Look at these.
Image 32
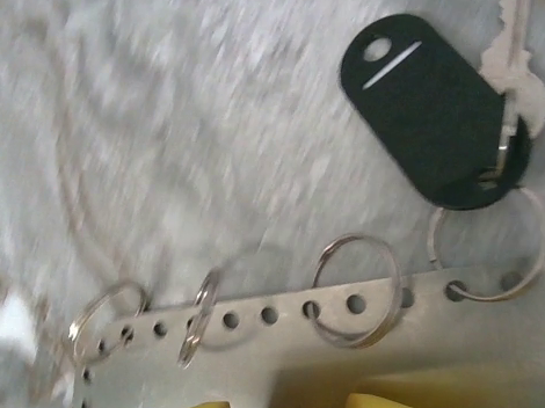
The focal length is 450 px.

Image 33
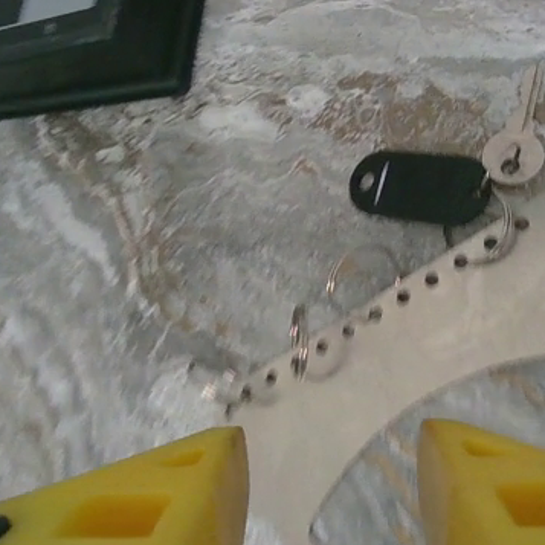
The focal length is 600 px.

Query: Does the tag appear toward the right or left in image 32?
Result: right
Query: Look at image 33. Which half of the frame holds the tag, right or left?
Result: right
